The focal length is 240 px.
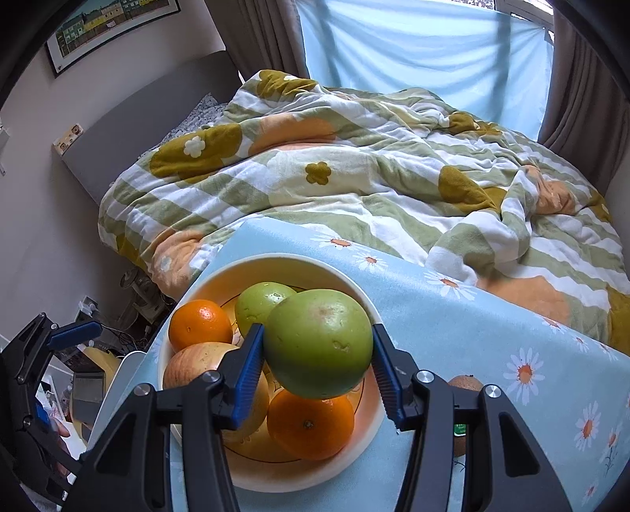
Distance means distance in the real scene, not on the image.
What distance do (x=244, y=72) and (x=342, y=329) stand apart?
157.8 cm

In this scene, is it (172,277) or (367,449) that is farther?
(172,277)

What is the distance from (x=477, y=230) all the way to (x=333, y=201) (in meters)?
0.328

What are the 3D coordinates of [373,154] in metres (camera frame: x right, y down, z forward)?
(0.145, -0.287, 0.545)

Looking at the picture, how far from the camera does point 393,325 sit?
7.88 inches

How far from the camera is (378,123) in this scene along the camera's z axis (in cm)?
63.9

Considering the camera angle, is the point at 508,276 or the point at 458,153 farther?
the point at 458,153

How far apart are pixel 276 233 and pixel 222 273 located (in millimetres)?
93

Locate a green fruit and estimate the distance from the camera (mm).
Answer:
(318, 343), 89 mm

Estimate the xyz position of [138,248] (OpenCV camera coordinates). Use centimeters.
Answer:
(-59.3, -6.9, 65.0)

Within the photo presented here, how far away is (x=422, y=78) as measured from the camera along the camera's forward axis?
84.9 centimetres

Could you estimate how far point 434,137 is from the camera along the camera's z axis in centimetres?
67.5

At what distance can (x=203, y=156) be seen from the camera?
0.656 m

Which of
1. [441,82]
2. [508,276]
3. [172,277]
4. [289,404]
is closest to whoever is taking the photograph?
[289,404]

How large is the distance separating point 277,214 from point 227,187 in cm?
17.7

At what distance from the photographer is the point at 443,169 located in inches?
18.93

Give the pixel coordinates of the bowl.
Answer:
(356, 294)

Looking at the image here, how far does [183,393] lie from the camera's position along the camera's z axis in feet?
0.214

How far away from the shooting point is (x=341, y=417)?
0.129 metres
